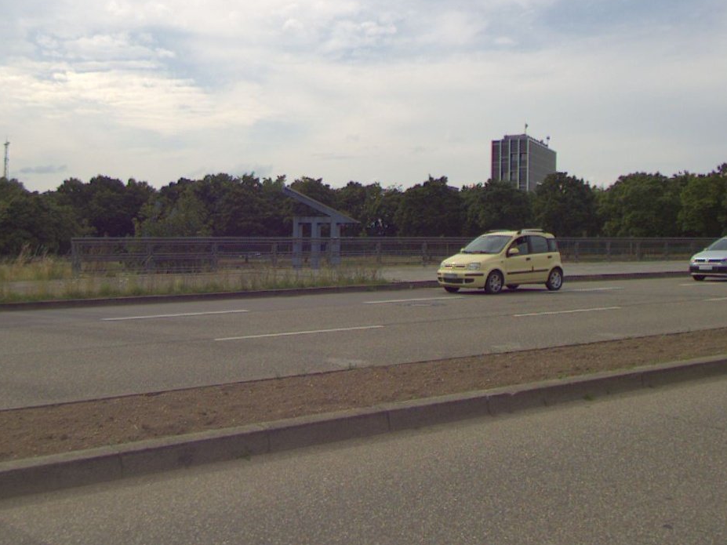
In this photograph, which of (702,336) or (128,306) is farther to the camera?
(128,306)

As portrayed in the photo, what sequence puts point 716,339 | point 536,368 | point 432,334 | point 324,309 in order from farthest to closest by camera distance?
point 324,309 > point 432,334 > point 716,339 > point 536,368

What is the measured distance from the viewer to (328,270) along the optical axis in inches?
828

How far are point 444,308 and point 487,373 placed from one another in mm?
7191

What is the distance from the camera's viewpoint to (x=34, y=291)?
1590cm

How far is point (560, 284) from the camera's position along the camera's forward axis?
21040mm

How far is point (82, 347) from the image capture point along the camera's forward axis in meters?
9.07

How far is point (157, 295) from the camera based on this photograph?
1734 cm

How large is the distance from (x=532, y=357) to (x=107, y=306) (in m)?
9.72

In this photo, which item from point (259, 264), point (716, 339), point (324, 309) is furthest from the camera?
point (259, 264)

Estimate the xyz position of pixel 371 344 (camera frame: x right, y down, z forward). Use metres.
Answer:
(0.06, 0.84, 9.63)

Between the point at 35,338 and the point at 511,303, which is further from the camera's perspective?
the point at 511,303

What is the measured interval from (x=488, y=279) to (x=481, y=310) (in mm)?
6659

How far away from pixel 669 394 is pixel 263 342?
15.3ft

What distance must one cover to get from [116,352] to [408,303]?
7282 mm

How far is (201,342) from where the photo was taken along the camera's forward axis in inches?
382

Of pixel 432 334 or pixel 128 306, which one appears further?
pixel 128 306

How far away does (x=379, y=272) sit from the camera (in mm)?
22137

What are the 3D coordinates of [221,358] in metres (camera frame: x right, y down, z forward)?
(-1.56, 0.91, 8.39)

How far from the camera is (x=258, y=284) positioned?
62.9 feet

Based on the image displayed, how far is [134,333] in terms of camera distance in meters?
10.4

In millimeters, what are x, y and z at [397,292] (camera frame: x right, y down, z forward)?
(722, 428, 18209)

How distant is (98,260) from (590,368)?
55.5 feet
